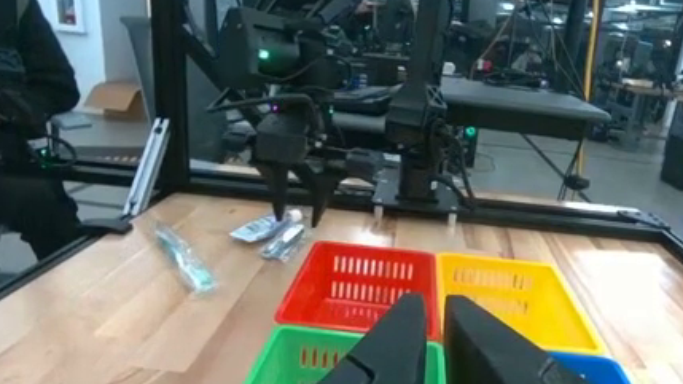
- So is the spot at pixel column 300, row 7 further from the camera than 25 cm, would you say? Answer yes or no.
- yes
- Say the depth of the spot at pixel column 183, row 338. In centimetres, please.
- roughly 42.9 cm
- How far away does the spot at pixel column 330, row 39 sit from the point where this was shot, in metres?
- roughly 0.564 m
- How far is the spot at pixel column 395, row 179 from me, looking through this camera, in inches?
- roughly 32.8 in
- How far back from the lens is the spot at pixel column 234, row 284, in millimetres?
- roughly 526 mm
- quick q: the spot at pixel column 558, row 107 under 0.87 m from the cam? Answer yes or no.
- no
